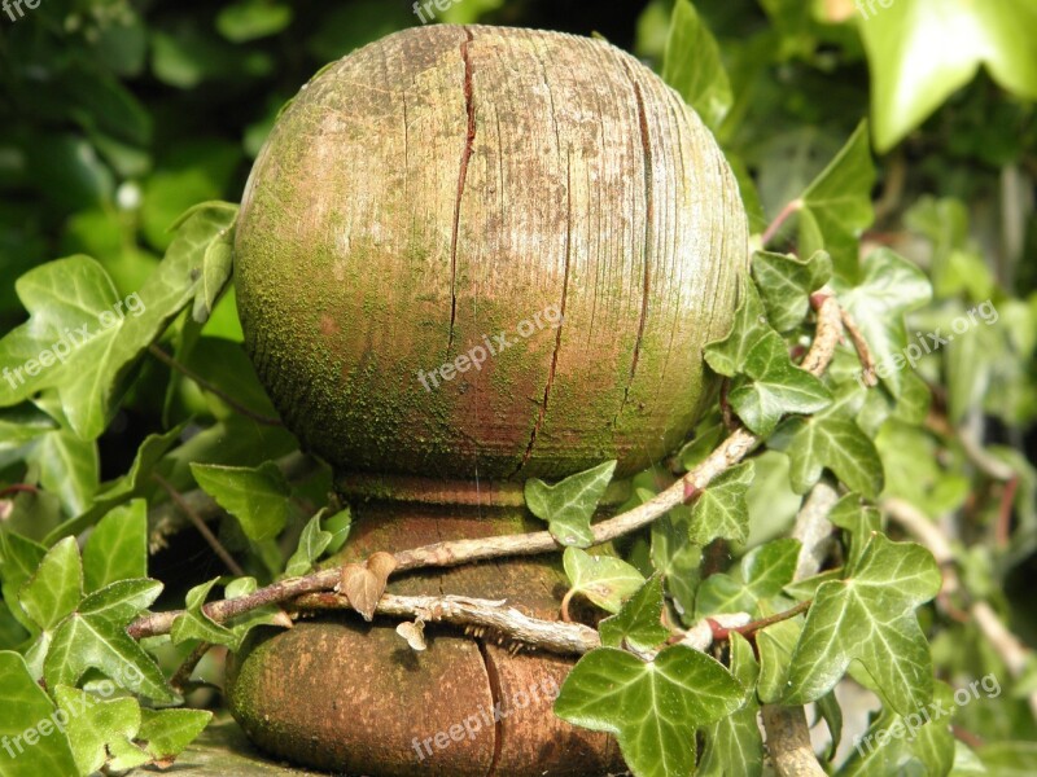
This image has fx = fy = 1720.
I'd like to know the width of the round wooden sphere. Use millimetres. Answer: About 98 mm.
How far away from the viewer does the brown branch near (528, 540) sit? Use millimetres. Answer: About 340 mm.
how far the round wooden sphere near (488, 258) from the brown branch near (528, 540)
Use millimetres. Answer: About 58 mm.
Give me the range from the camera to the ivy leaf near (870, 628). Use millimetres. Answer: About 343 mm.
